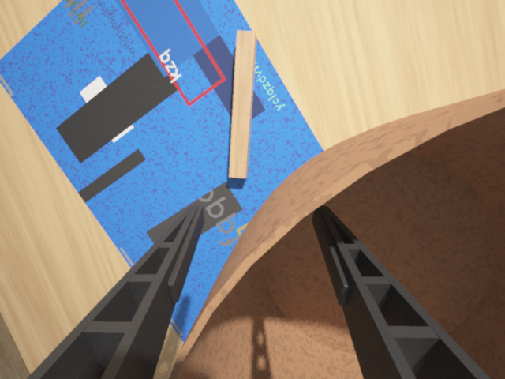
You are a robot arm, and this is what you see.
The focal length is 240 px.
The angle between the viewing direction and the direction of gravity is 12°.
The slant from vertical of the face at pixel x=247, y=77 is 90°.
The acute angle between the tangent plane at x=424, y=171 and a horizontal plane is 0°.
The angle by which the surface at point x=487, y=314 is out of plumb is 16°.
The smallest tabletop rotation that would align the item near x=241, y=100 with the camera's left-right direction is 86°.
